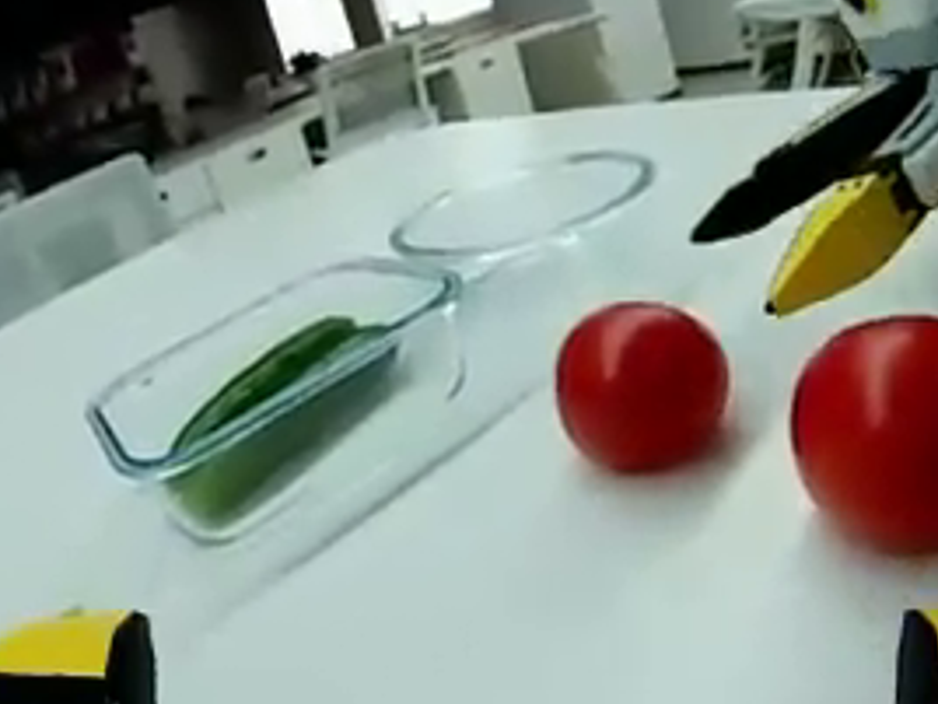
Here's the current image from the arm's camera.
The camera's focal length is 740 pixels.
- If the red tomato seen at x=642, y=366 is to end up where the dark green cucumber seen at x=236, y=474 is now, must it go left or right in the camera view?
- Left
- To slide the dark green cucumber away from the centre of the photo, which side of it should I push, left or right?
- Right
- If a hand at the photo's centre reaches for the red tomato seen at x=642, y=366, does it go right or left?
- Right
